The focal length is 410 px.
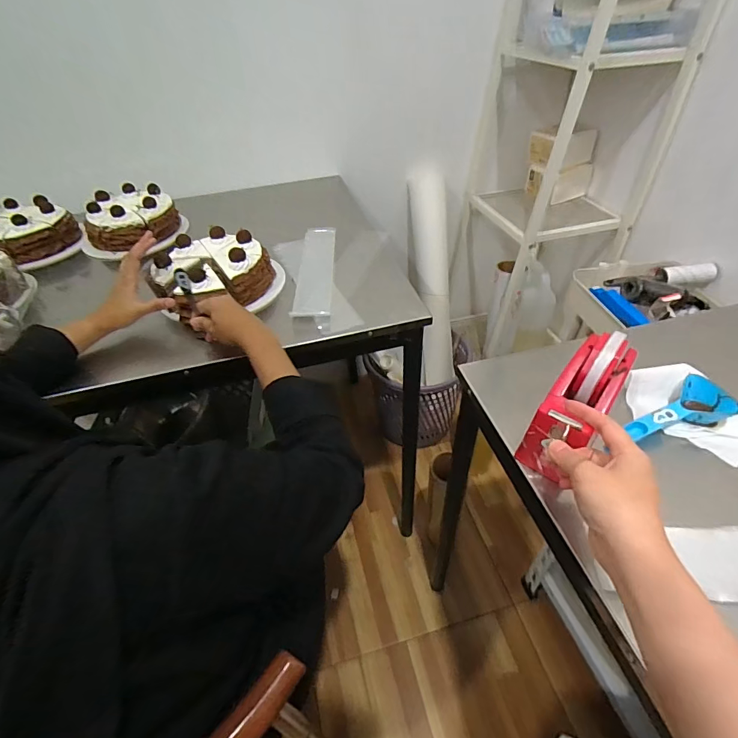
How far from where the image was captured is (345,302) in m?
0.67

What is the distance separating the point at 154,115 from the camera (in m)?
1.07

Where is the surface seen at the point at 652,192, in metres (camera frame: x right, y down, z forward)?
(0.656, -0.407, 0.958)

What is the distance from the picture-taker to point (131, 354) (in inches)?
26.74

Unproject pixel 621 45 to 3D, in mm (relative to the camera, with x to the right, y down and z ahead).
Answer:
(469, -599, 770)

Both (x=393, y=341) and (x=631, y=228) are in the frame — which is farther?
(x=631, y=228)

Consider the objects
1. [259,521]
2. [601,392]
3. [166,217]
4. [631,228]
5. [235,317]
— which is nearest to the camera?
[259,521]

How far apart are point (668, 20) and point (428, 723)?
1.50 meters

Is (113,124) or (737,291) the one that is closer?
(737,291)

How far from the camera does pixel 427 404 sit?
118.1 centimetres

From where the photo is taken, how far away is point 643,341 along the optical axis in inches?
23.64

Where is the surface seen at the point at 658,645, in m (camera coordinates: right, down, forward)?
(0.176, 0.168, 0.252)

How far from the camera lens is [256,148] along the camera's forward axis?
129.1 centimetres

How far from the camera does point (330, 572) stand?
3.526ft

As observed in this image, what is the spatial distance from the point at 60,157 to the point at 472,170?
1.02 m

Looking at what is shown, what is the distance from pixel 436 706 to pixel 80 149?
1.48 m

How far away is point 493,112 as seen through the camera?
1.08 meters

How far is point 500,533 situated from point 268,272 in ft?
2.98

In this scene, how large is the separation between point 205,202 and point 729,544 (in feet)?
3.37

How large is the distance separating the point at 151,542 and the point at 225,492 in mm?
56

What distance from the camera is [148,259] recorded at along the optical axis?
0.67 meters

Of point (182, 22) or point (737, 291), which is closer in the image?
point (737, 291)

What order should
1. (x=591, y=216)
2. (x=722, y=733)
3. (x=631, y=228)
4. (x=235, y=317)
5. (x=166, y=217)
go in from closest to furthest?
(x=722, y=733) < (x=235, y=317) < (x=166, y=217) < (x=631, y=228) < (x=591, y=216)
